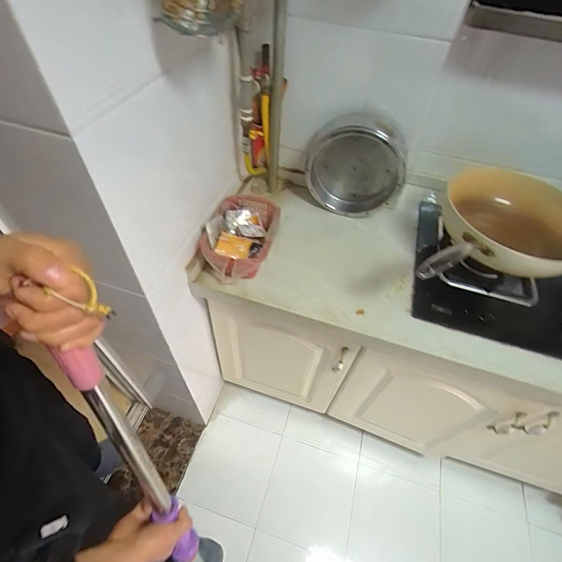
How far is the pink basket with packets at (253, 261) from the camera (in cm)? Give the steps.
Opposite edges: (270, 200), (221, 282)
True span ≈ 22.6 cm
Span in the image = √((270 − 221)² + (282 − 200)²) = 96 px
Focal length ≈ 330 px
Distance = focal length × true span ÷ span in the image = 330 × 22.6 ÷ 96 = 77.7 cm
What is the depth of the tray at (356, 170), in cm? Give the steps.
Opposite edges: (356, 111), (356, 217)
True span ≈ 27.6 cm
Span in the image = 217 − 111 = 106 px
Distance = focal length × true span ÷ span in the image = 330 × 27.6 ÷ 106 = 85.9 cm
